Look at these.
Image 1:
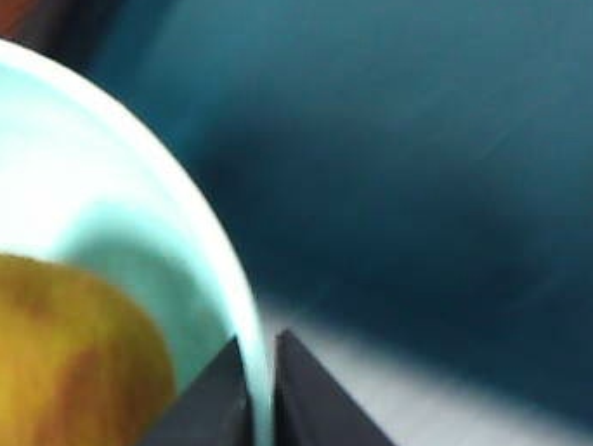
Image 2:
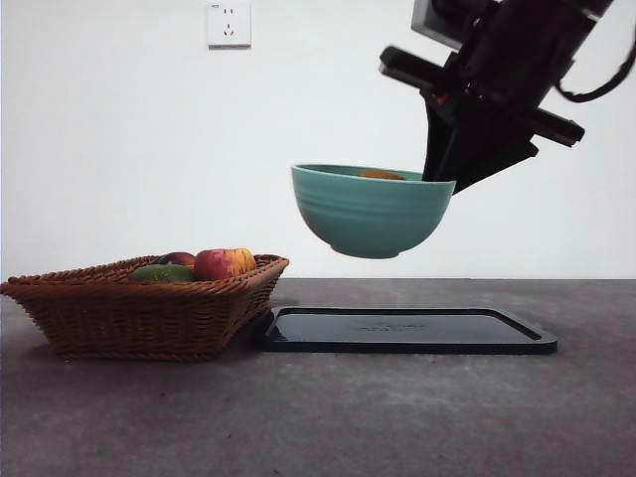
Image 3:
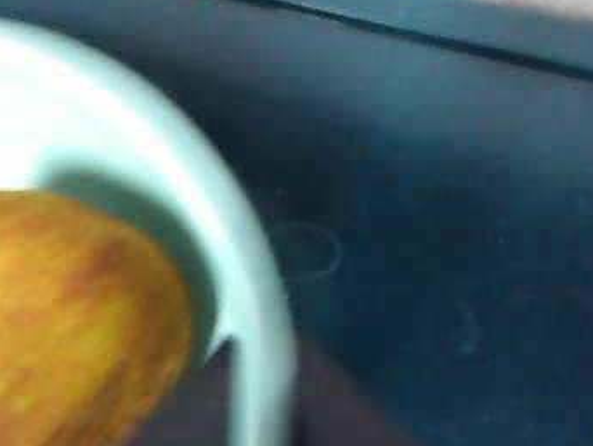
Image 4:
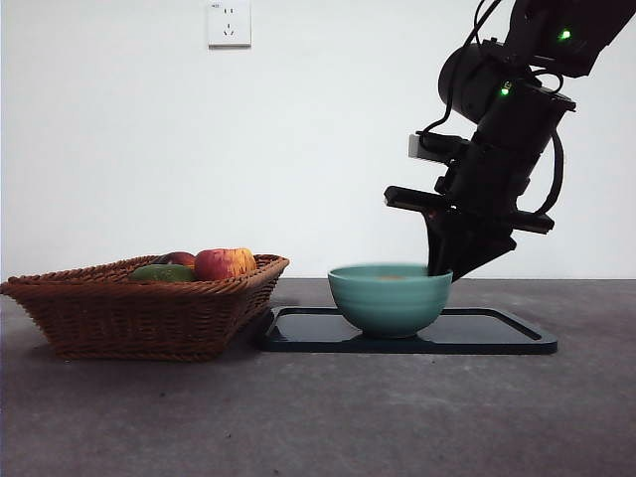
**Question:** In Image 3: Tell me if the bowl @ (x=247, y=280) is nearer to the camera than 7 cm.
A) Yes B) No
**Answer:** B

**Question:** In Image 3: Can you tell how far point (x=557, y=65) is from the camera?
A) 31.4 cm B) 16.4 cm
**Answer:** B

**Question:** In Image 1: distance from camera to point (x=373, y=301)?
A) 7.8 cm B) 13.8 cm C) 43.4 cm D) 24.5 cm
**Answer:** D

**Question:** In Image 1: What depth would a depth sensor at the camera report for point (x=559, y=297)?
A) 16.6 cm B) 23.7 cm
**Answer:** B

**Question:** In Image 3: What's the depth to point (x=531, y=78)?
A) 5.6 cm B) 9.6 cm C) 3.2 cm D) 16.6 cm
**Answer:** D

